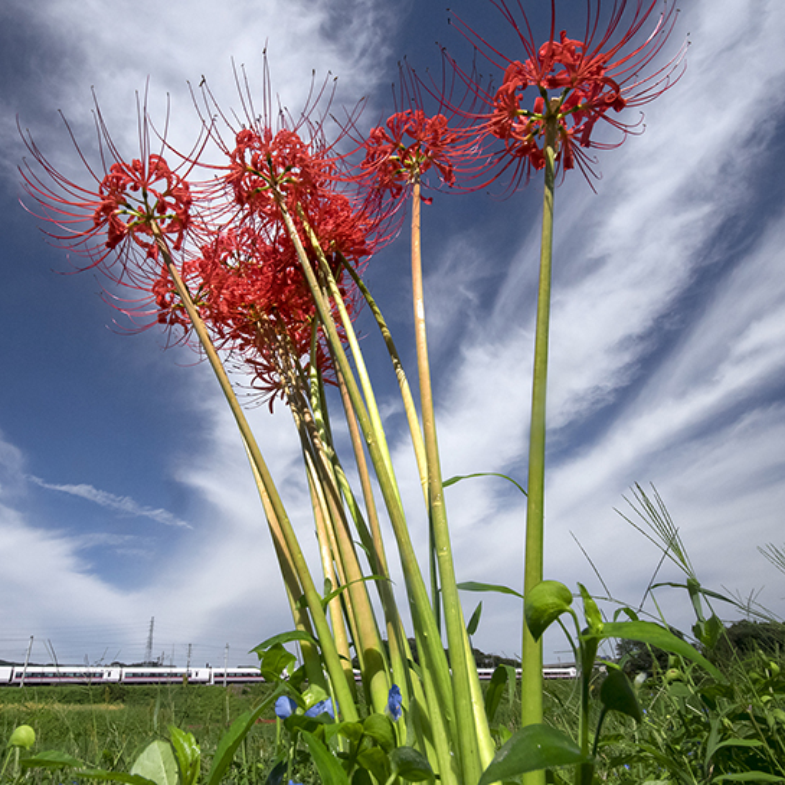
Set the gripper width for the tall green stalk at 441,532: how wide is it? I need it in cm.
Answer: Around 0.9 centimetres
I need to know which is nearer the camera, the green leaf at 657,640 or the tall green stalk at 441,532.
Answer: The green leaf
